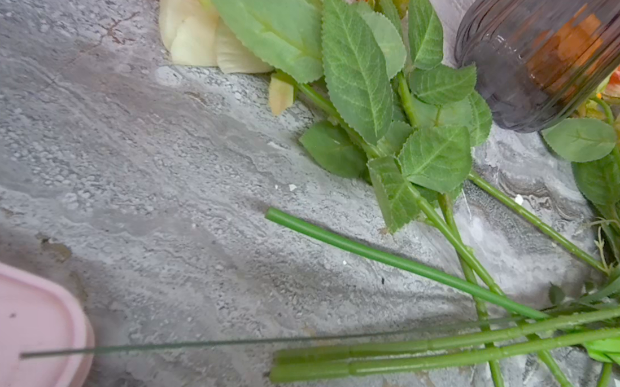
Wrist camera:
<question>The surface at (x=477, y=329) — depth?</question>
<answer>approx. 18 centimetres</answer>
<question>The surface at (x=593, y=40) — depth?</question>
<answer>approx. 20 centimetres</answer>
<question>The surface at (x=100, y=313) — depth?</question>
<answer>approx. 14 centimetres</answer>
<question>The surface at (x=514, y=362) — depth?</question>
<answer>approx. 18 centimetres</answer>
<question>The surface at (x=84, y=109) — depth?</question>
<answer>approx. 17 centimetres</answer>
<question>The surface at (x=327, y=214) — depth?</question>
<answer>approx. 18 centimetres</answer>
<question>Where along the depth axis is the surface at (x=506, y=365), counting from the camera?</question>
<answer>approx. 18 centimetres</answer>
